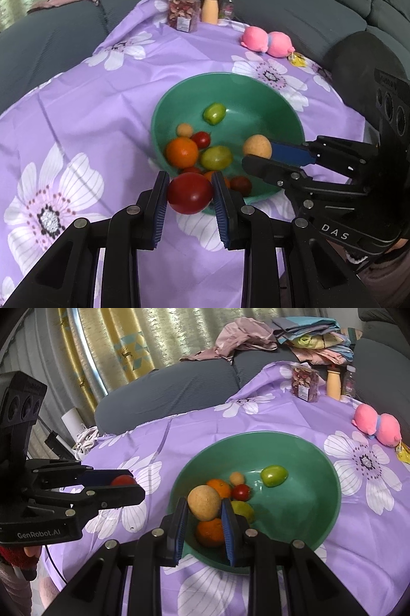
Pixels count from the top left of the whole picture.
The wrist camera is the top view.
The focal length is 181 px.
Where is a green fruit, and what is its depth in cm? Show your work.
Position in the image: (215, 113)
Edge pixels: (207, 123), (222, 103)
Size in pixels = √((222 - 207)² + (123 - 103)²) = 25 px
Actual size ≈ 4.3 cm
Distance = focal length · actual size / size in pixels = 181 · 4.3 / 25 = 31.1 cm
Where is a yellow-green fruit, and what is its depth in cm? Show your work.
Position in the image: (217, 158)
Edge pixels: (199, 162), (231, 154)
Size in pixels = √((231 - 199)² + (162 - 154)²) = 33 px
Actual size ≈ 4.7 cm
Distance = focal length · actual size / size in pixels = 181 · 4.7 / 33 = 25.8 cm
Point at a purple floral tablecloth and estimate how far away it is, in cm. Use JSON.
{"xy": [82, 110], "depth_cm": 31.5}
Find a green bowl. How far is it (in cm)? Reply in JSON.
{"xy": [280, 105], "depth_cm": 25.3}
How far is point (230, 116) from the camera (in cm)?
31.5
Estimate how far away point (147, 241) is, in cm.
6.4
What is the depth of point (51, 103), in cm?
32.4
